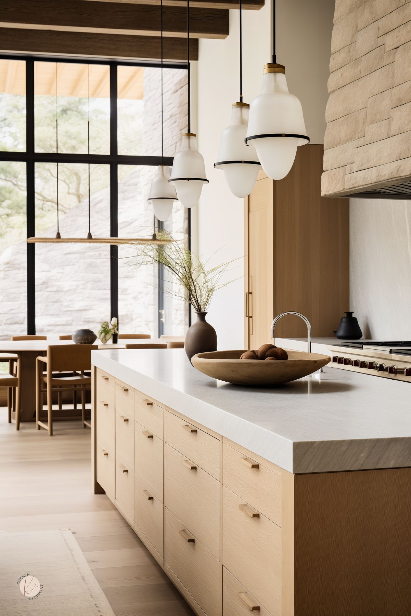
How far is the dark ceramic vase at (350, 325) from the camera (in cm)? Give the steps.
Edge pixels: (348, 311), (348, 340)
Real size ≈ 20.1 cm
Size in pixels = 340 - 311 = 29 px
Focal length ≈ 680 px
Distance from the camera = focal length · real size / size in pixels = 680 · 20.1 / 29 = 471.3 cm
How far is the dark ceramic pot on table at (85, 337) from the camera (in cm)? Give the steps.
Edge pixels: (71, 336), (96, 336)
Real size ≈ 24.2 cm
Size in pixels = 96 - 71 = 25 px
Distance from the camera = focal length · real size / size in pixels = 680 · 24.2 / 25 = 658.2 cm
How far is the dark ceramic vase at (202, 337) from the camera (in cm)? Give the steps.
Edge pixels: (204, 312), (190, 361)
Real size ≈ 25.1 cm
Size in pixels = √((204 - 190)² + (361 - 312)²) = 51 px
Distance from the camera = focal length · real size / size in pixels = 680 · 25.1 / 51 = 334.7 cm
